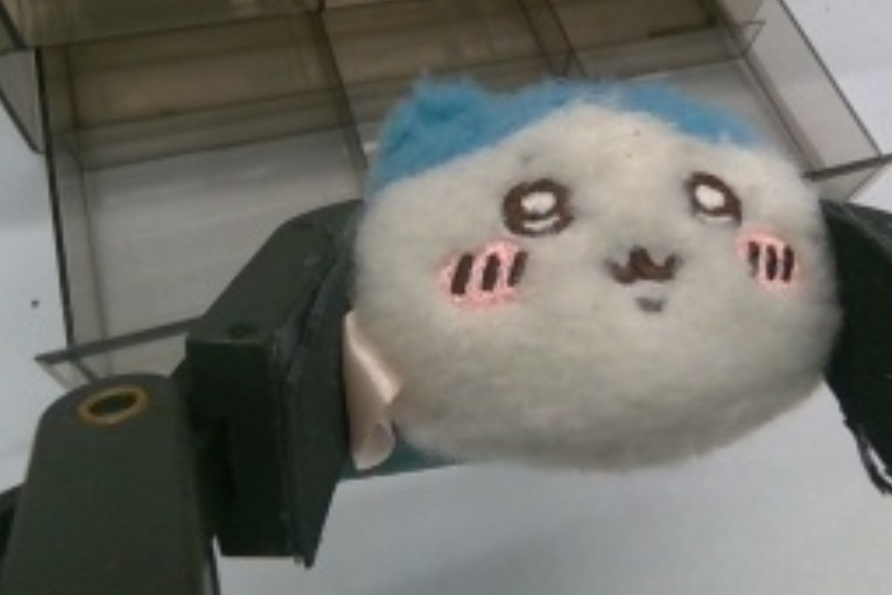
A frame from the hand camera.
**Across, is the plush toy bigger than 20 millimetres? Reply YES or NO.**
YES

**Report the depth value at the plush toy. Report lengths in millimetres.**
approximately 73 millimetres

